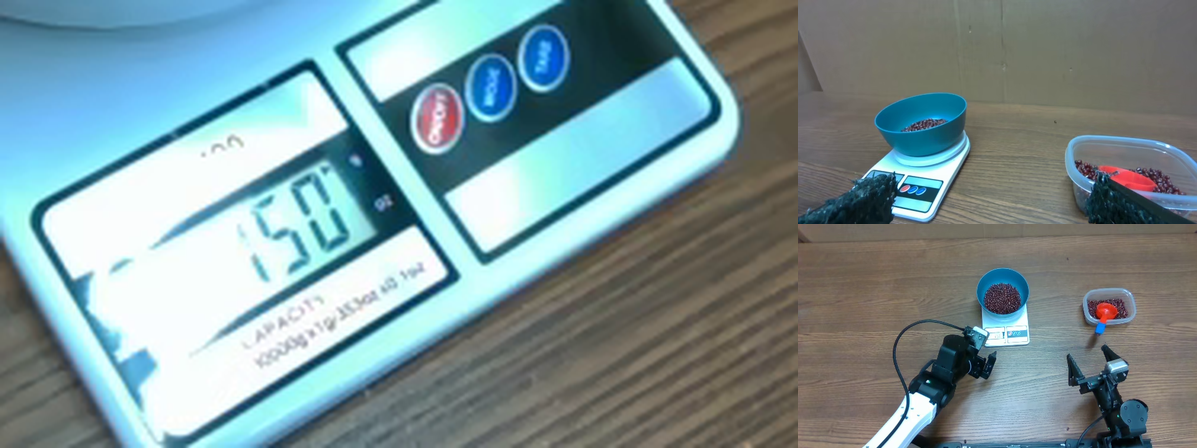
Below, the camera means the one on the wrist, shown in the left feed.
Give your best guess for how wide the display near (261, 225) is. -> 2.6 in
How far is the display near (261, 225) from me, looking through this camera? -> 8.2 in
